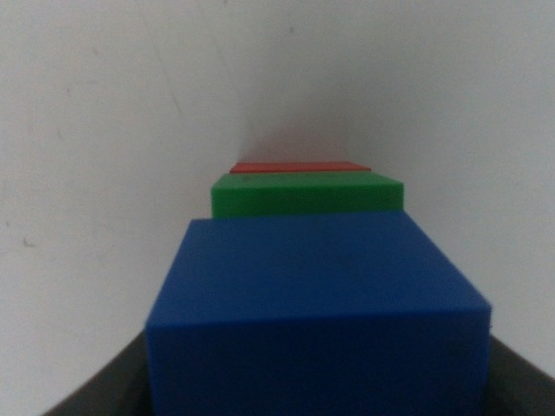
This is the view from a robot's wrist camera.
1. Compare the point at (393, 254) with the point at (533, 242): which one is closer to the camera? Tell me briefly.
It looks like the point at (393, 254) is nearer.
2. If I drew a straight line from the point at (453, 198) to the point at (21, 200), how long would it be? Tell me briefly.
They're about 7.4 inches apart.
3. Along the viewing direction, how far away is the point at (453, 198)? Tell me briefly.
The point at (453, 198) sits about 9.2 inches away.
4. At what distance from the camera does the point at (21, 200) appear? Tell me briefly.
Depth: 9.0 inches.
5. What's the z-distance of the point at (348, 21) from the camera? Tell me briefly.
Estimated at 8.7 inches.
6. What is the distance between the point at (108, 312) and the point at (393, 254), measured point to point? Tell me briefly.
Approximately 6.6 inches.
